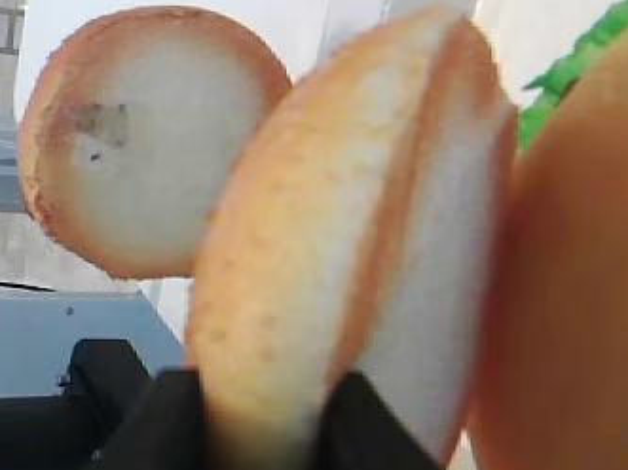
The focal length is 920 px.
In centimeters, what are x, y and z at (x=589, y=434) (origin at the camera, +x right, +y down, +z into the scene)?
(4.3, 3.2, 15.0)

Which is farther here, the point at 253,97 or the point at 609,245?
the point at 253,97

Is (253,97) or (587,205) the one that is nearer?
(587,205)

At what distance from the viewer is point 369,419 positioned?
4.03 inches

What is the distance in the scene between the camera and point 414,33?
127 mm

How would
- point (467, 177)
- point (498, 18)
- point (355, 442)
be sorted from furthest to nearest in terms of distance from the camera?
1. point (498, 18)
2. point (467, 177)
3. point (355, 442)

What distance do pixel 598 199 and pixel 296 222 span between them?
0.210 feet

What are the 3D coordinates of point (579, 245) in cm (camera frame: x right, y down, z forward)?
(4.3, 0.2, 15.4)

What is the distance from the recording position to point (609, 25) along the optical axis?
194mm

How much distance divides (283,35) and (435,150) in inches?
9.37

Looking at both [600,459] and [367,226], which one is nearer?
[367,226]

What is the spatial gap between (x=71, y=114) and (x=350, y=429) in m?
0.208

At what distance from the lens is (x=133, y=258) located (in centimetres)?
30.8

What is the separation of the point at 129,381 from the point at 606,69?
1.219 feet

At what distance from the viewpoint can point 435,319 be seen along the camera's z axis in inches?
5.56

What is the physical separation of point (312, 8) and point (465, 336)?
0.215 metres

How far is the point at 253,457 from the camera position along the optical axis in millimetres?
106

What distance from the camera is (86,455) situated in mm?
448

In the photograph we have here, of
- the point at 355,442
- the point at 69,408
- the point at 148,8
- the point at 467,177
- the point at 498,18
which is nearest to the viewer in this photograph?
the point at 355,442

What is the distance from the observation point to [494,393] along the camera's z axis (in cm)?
17.0

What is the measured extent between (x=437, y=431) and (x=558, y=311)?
1.16 inches

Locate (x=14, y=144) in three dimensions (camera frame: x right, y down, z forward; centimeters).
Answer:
(-38.3, -11.5, 116.8)

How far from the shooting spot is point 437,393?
14.7cm
